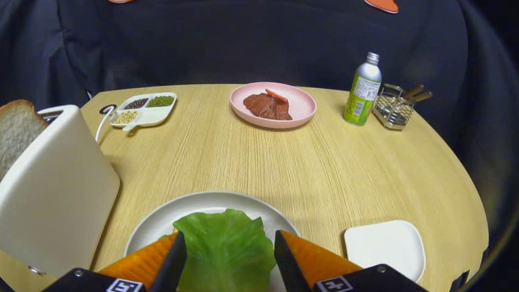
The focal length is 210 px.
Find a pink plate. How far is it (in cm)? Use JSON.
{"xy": [302, 102], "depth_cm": 49.4}
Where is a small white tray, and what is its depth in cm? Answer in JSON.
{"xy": [153, 115], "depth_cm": 45.4}
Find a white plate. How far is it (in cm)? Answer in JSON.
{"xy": [203, 201], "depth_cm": 26.0}
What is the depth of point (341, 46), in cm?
53.2
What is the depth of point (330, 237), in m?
0.229
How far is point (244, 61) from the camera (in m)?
0.641
